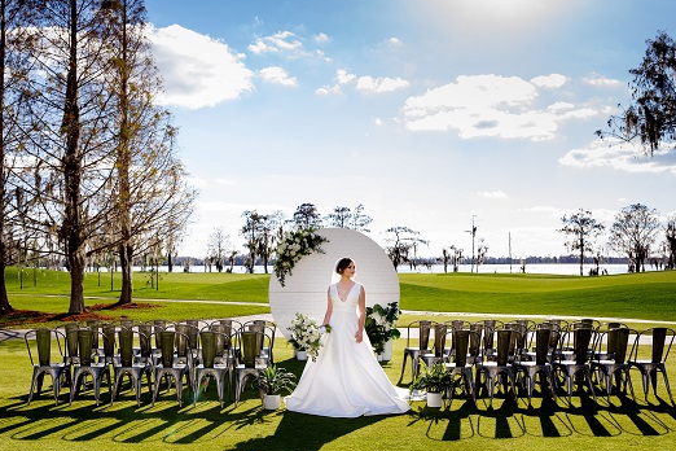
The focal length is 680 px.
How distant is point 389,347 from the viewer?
1560 centimetres

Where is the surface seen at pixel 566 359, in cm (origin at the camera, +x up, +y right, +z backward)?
(-237, 403, -1216)

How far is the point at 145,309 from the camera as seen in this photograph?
101 feet

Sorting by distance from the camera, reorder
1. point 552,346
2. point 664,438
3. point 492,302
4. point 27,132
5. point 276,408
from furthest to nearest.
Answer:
point 492,302, point 27,132, point 552,346, point 276,408, point 664,438

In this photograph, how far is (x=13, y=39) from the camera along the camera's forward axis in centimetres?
2464

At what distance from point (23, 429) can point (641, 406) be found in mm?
8883

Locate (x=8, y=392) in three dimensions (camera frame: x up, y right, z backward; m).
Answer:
(-2.78, -5.51, -11.25)

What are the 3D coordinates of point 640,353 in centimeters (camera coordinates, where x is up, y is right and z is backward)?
(-315, 745, -1703)

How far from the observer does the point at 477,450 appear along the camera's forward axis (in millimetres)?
7847

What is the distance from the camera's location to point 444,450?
7.84 metres

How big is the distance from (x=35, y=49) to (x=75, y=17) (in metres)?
1.94

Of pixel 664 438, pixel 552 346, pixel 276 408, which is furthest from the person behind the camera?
pixel 552 346

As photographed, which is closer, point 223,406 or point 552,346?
point 223,406

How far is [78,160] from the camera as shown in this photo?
80.1 feet

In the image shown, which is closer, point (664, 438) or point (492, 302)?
point (664, 438)

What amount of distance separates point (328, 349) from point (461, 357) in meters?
2.03

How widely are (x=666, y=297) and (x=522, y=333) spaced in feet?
83.8

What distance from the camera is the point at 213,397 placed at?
11.1 meters

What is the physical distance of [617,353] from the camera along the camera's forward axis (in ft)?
36.9

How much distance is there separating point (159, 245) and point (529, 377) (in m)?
23.2

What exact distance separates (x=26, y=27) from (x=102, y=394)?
750 inches

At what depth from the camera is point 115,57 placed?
25229mm

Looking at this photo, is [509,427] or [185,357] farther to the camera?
[185,357]
